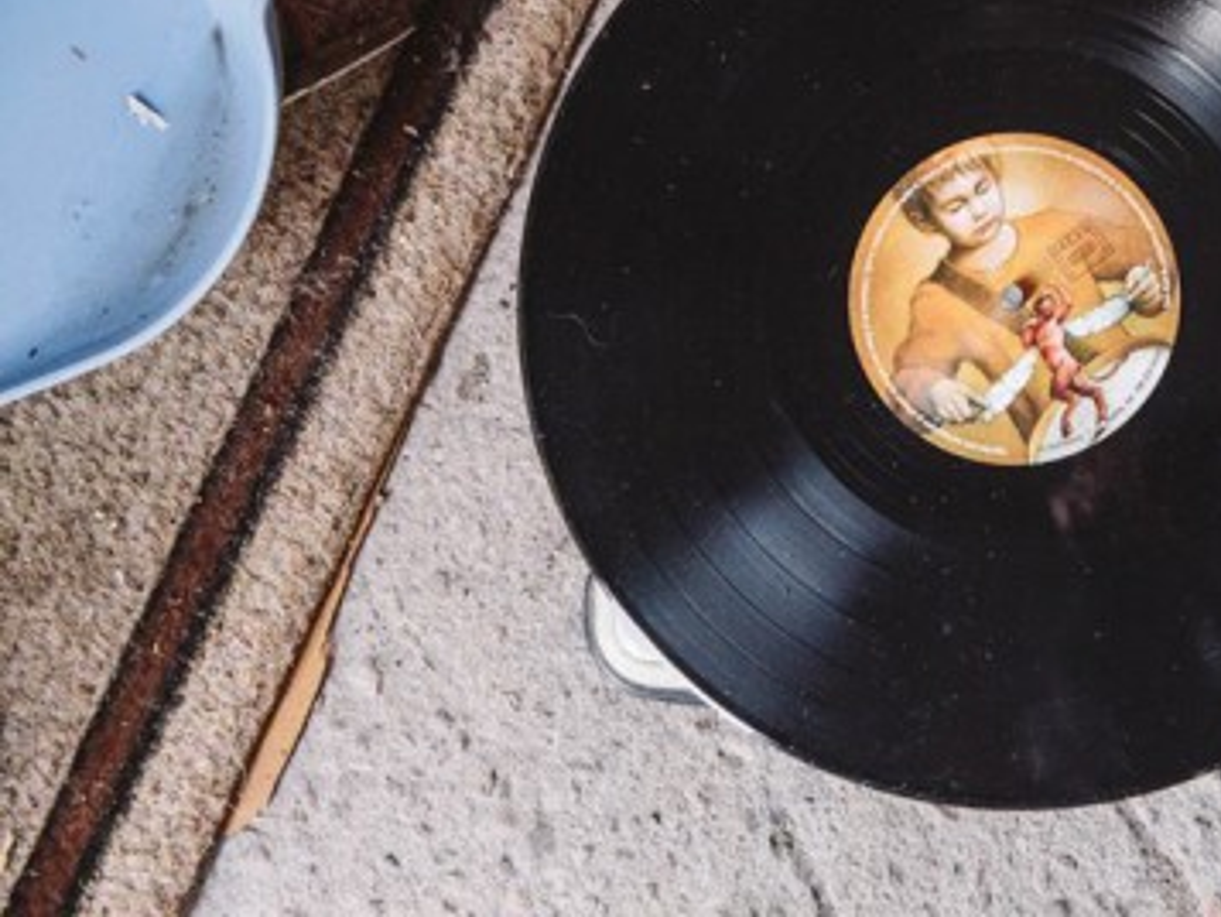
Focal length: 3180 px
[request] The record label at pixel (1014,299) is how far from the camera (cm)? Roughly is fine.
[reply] 98 centimetres
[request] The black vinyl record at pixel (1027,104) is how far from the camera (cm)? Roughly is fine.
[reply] 96 centimetres
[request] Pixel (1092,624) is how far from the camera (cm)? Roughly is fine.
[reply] 94 centimetres
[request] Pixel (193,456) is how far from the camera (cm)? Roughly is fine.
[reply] 108 centimetres
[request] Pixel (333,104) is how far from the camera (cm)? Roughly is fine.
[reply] 108 centimetres
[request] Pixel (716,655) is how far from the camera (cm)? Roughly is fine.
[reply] 94 centimetres
